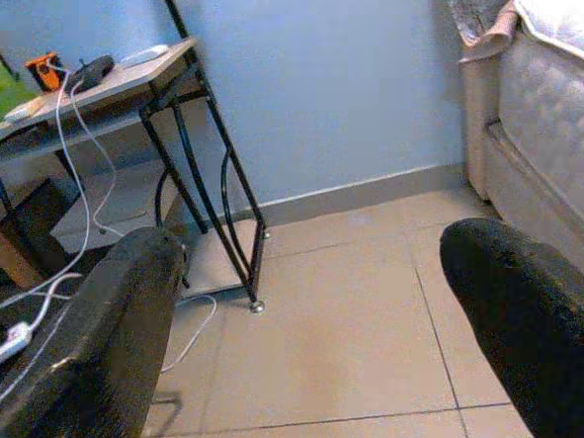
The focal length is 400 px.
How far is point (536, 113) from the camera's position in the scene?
73.3 cm

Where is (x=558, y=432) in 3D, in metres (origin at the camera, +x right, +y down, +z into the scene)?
(0.044, 0.035, 0.067)

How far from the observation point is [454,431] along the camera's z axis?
73.6 cm

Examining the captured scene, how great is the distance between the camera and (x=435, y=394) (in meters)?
0.80

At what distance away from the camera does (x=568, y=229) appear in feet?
2.24

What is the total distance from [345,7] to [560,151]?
576 mm

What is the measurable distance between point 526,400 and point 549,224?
80.2 cm

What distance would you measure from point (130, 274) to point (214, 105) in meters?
1.09

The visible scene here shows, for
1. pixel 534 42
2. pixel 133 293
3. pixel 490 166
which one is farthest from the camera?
pixel 490 166

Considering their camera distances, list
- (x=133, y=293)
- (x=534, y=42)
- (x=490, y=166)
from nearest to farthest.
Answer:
(x=133, y=293)
(x=534, y=42)
(x=490, y=166)

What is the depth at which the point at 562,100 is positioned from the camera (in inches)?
25.25

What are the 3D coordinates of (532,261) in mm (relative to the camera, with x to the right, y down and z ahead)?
(44, 8, 74)

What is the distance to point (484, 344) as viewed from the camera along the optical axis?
0.09m

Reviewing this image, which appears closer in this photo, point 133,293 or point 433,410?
point 133,293

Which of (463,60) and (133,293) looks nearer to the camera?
(133,293)

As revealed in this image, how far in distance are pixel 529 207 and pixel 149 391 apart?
0.91m

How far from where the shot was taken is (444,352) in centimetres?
85.1

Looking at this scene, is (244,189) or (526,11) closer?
(526,11)

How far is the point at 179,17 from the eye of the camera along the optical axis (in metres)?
0.97

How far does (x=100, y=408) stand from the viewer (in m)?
0.07

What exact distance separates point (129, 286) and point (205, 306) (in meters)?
1.14

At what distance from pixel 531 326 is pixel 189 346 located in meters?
1.09

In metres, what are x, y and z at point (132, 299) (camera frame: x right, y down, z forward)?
(-0.027, 0.013, 0.067)
